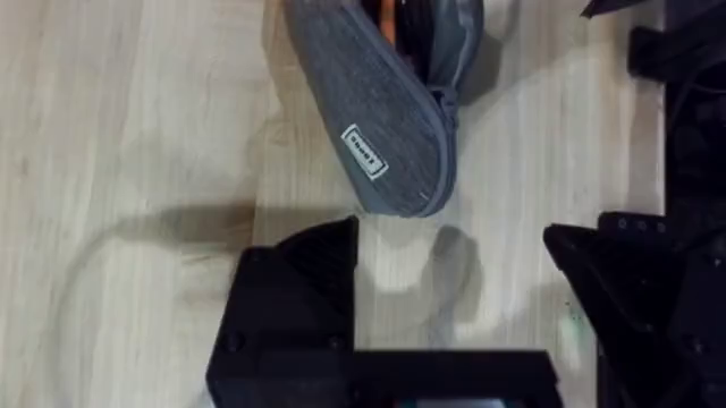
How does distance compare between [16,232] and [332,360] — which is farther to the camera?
[16,232]

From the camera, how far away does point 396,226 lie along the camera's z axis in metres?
0.318

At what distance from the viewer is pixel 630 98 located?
0.379 meters

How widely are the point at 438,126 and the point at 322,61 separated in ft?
0.314

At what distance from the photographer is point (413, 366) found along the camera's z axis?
0.106m

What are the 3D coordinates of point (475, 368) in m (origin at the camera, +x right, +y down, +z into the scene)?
(0.029, 0.041, 0.104)

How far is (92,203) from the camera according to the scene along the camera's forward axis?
27.4cm

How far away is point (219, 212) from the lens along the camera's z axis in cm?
29.1

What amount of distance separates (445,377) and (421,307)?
8.56 inches

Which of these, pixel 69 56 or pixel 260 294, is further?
pixel 69 56

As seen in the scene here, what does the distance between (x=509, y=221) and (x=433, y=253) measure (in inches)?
2.84

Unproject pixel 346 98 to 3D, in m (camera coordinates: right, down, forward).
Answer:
(-0.009, -0.072, 0.269)

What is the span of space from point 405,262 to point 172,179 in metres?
0.178

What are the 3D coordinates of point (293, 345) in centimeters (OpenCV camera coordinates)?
(-2.0, 4.1, 12.3)

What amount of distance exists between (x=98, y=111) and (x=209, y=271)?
0.132 meters

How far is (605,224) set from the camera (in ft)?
1.161

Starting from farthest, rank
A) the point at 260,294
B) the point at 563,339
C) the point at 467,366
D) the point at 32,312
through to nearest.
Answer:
the point at 563,339 → the point at 32,312 → the point at 260,294 → the point at 467,366

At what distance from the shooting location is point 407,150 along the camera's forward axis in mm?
253

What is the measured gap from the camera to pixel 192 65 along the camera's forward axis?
29.6 centimetres

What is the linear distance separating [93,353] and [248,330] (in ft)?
0.658

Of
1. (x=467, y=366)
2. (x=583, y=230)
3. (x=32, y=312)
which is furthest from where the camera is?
(x=32, y=312)

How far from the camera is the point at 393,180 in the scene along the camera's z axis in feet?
0.897

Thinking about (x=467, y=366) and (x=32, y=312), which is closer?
(x=467, y=366)
